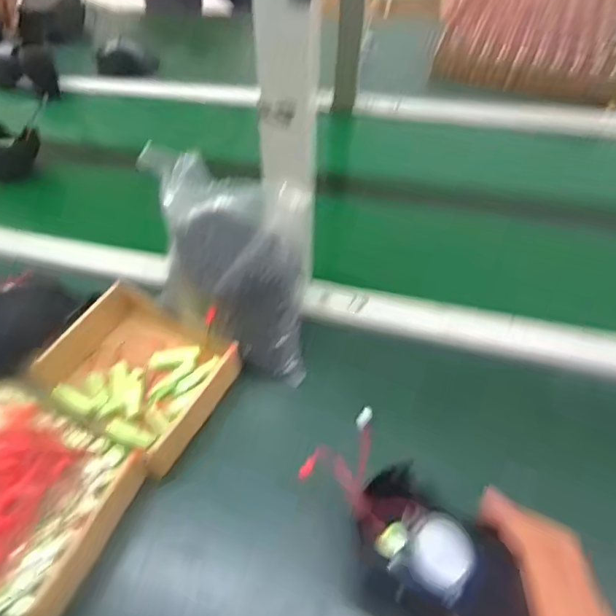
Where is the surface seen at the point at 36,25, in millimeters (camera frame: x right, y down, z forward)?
(-646, -674, 984)

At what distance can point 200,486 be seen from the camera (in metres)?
0.431

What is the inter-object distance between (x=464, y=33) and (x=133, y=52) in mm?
650

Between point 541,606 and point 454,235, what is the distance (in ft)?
2.003

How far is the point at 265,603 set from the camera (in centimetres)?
39.5

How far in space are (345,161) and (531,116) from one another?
0.312 metres

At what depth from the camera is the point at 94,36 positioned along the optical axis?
114.2 centimetres

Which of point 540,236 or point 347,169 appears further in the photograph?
point 347,169

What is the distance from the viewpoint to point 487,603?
0.359 meters

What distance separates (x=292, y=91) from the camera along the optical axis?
34.5cm

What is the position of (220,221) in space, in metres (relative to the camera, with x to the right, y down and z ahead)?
(-0.078, -0.077, 0.408)

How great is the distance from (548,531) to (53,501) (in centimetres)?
35.9

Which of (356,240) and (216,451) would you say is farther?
(356,240)

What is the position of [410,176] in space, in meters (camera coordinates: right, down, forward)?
(0.175, -0.236, 0.861)

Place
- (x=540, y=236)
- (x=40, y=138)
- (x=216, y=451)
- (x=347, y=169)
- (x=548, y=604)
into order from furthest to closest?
(x=347, y=169)
(x=540, y=236)
(x=40, y=138)
(x=216, y=451)
(x=548, y=604)

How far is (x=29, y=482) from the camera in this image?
1.204 ft

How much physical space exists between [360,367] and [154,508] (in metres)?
0.238

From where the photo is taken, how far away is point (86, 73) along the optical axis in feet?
3.037

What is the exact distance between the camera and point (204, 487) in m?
0.431

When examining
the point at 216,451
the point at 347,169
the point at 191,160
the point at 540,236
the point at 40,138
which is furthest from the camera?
the point at 347,169

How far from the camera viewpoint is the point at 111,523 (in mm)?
393
